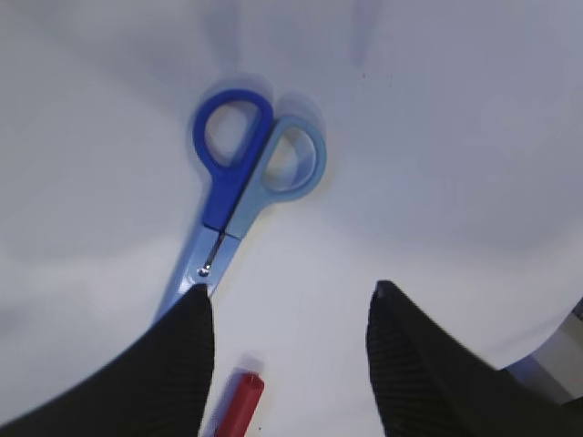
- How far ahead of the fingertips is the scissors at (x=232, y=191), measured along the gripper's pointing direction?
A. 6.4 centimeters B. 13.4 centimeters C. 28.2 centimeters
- A
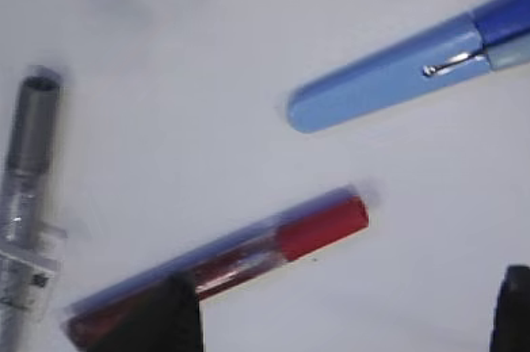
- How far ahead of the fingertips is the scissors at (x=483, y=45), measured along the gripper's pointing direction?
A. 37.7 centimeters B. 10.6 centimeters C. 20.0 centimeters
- B
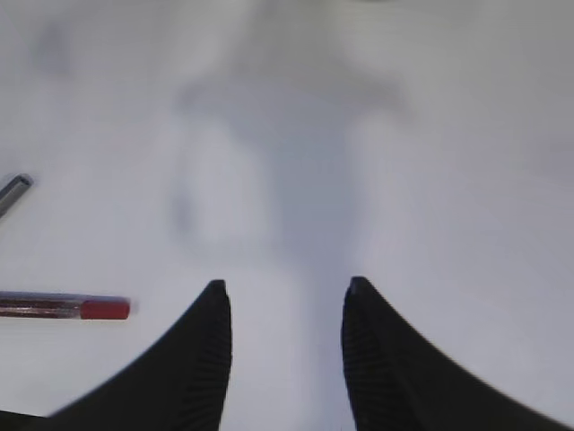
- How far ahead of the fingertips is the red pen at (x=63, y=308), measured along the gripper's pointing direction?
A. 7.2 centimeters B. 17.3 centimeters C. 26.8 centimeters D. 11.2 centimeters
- B
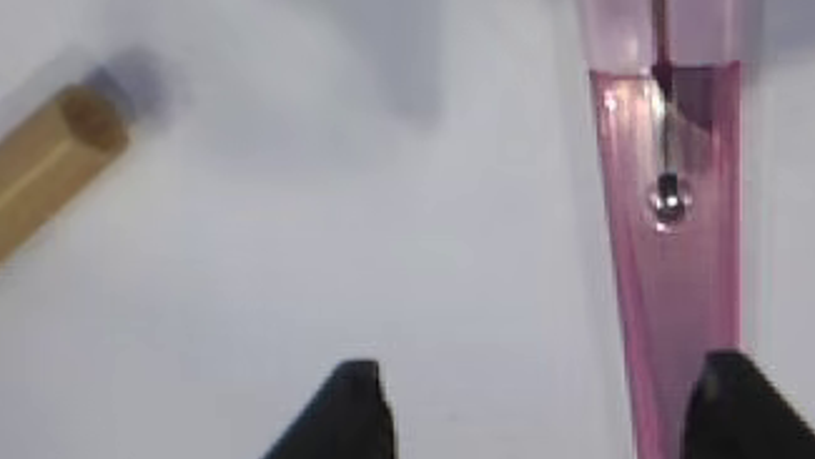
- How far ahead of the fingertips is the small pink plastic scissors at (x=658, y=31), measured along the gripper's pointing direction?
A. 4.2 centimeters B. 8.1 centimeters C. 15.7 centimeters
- A
